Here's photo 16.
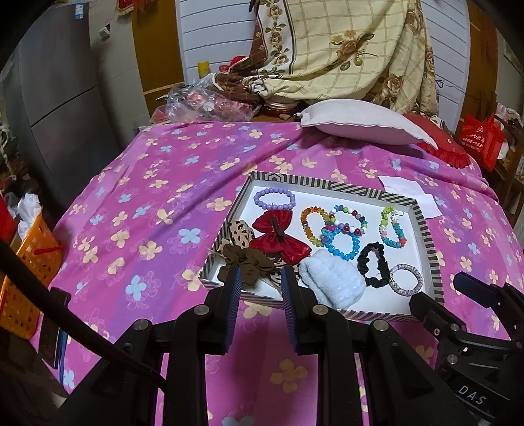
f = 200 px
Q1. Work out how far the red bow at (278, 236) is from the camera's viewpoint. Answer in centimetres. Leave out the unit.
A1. 27.6

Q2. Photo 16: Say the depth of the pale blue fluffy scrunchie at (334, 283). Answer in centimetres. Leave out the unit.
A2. 21.1

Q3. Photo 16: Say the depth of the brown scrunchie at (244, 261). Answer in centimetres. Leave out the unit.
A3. 23.0

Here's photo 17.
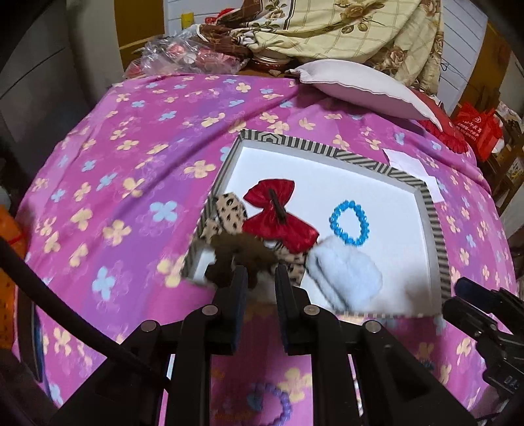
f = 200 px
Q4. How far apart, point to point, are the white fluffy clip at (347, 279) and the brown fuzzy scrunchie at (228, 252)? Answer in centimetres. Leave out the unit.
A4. 11.2

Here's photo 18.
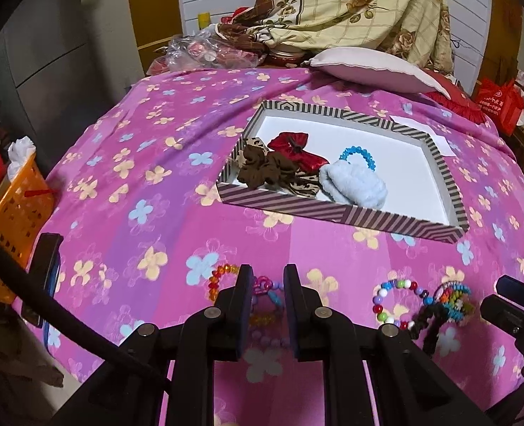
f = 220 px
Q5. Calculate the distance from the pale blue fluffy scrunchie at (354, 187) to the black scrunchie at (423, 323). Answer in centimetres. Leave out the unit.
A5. 16.9

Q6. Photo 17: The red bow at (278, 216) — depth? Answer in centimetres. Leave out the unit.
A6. 21.7

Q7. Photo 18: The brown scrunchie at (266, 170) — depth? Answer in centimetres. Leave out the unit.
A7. 23.0

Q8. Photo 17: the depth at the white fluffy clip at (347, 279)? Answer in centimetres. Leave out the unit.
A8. 17.4

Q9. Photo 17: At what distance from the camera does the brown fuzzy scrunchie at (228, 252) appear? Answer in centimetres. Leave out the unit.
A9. 16.2

